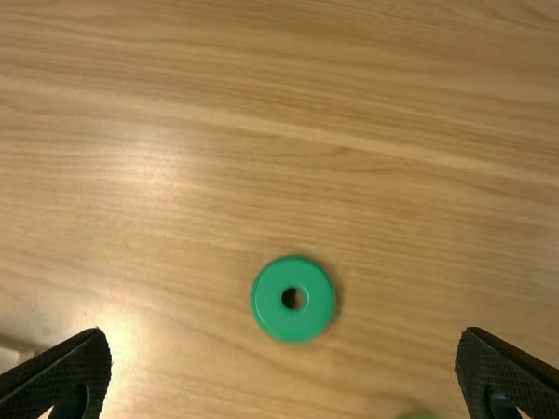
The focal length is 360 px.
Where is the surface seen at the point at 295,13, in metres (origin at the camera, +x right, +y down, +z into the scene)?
(0.014, -0.172, 0.318)

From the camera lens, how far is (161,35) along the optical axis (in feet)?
1.02

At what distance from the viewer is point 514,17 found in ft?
1.04

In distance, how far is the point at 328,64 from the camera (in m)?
0.30

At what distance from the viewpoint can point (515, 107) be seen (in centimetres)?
29.4

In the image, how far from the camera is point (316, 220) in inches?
10.65

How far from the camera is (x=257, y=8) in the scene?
0.32 meters

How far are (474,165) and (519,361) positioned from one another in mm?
245

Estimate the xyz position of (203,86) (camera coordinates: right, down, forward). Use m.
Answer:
(-0.063, -0.102, 0.300)

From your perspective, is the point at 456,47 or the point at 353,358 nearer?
the point at 353,358

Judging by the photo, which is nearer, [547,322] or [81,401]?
[81,401]

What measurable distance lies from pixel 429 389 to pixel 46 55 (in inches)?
15.75

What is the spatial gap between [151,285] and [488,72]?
320 mm

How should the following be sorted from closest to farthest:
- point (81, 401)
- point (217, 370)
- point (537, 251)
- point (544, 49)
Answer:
point (81, 401)
point (217, 370)
point (537, 251)
point (544, 49)

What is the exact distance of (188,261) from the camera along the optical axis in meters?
0.26

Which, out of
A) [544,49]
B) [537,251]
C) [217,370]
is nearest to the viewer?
[217,370]

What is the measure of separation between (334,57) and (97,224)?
9.20 inches

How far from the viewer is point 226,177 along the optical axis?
0.917ft

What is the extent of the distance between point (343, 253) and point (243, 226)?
7.6cm

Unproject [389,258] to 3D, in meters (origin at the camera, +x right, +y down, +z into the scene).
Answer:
(0.081, 0.036, 0.263)

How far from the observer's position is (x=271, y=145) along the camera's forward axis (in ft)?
0.94

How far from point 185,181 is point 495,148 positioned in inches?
9.62

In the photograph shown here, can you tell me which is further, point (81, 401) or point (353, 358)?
point (353, 358)
